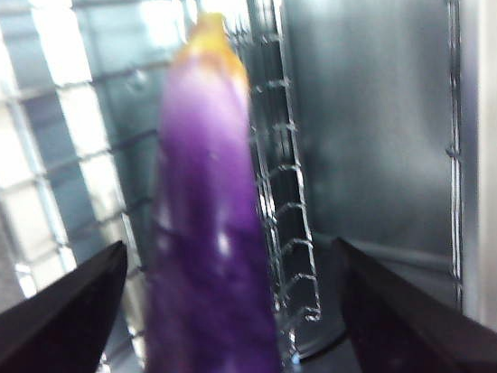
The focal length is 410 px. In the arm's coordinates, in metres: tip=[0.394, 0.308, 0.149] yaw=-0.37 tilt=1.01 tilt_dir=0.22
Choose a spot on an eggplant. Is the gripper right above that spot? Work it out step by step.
Eggplant: at (210, 322)
Going straight down, the gripper lands at: (211, 250)
Error right in the picture ≈ 0.002 m
Error up in the picture ≈ -0.023 m
Picture right, in the arm's axes = (cos(yaw), sin(yaw)) = (cos(-0.37), sin(-0.37)) = (0.932, -0.362)
Picture up, in the arm's axes = (-sin(yaw), cos(yaw)) = (0.362, 0.932)
Move = error right · picture right + error up · picture up = 0.002 · (0.932, -0.362) + (-0.023) · (0.362, 0.932) = (-0.006, -0.022) m
Target = tip + move = (0.394, 0.308) + (-0.006, -0.022) = (0.388, 0.286) m
Length of the move = √((-0.006)² + (-0.022)²) = 0.023 m
Lined up (within 0.02 m)? 0.023 ≥ 0.02, so no
